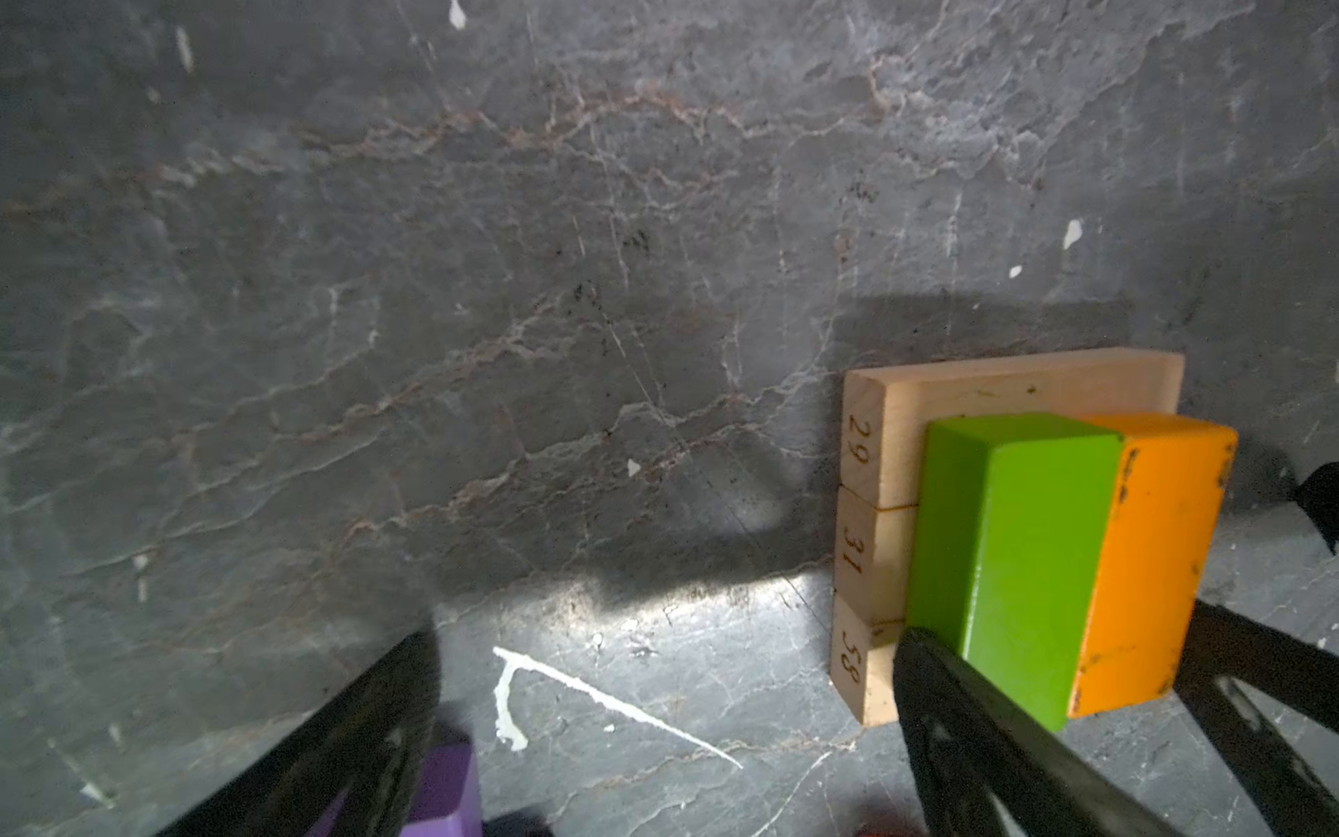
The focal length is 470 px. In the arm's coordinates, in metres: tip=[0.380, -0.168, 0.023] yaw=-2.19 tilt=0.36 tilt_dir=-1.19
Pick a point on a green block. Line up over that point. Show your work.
Green block: at (1015, 550)
Spot straight below the gripper: (653, 629)
Offset right in the picture ≈ 0.060 m
Offset up in the picture ≈ 0.027 m
Picture right, in the arm's axes = (cos(yaw), sin(yaw)) = (cos(-2.19), sin(-2.19)) = (-0.580, -0.814)
Picture up, in the arm's axes = (-sin(yaw), cos(yaw)) = (0.814, -0.580)
Move = offset right × picture right + offset up × picture up = 0.060 × (-0.580, -0.814) + 0.027 × (0.814, -0.580) = (-0.013, -0.065) m
Target = tip + move = (0.380, -0.168) + (-0.013, -0.065) = (0.367, -0.233) m
Length of the move = √((-0.013)² + (-0.065)²) = 0.066 m
Already lined up (within 0.02 m)? 0.066 ≥ 0.02, so no
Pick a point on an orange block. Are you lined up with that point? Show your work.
Orange block: at (1160, 550)
Spot straight below the gripper: (653, 629)
Offset right in the picture ≈ 0.096 m
Offset up in the picture ≈ 0.023 m
Picture right, in the arm's axes = (cos(yaw), sin(yaw)) = (cos(-2.19), sin(-2.19)) = (-0.580, -0.814)
Picture up, in the arm's axes = (-sin(yaw), cos(yaw)) = (0.814, -0.580)
Move = offset right × picture right + offset up × picture up = 0.096 × (-0.580, -0.814) + 0.023 × (0.814, -0.580) = (-0.037, -0.091) m
Target = tip + move = (0.380, -0.168) + (-0.037, -0.091) = (0.343, -0.259) m
Length of the move = √((-0.037)² + (-0.091)²) = 0.098 m
Lined up (within 0.02 m)? 0.098 ≥ 0.02, so no
